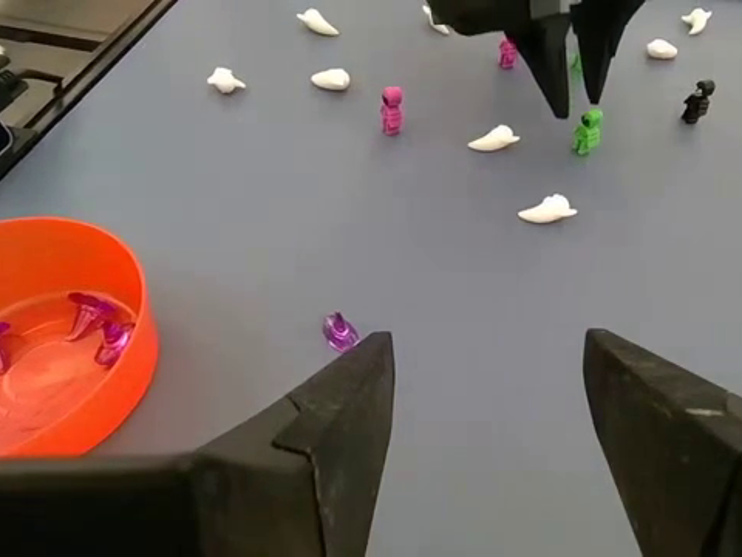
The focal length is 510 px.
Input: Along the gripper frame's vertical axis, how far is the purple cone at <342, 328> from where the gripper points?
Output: Move 6.1 cm down.
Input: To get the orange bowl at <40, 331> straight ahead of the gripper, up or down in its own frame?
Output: It's down in the gripper's frame.
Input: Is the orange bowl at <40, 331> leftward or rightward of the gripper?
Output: That's left.
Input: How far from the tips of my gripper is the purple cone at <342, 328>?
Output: Around 16.3 cm to the purple cone at <342, 328>.
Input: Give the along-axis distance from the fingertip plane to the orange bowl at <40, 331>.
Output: Something like 12.3 cm.
